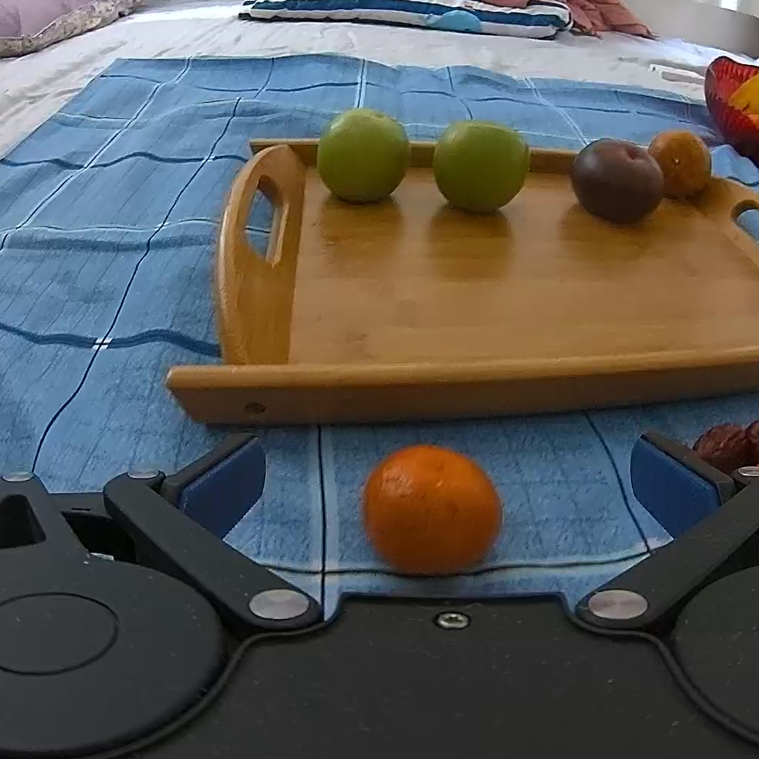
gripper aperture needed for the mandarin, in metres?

0.041 m

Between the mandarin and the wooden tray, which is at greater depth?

The wooden tray

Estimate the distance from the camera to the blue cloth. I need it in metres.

0.269 m

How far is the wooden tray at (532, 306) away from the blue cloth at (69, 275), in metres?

0.252 m

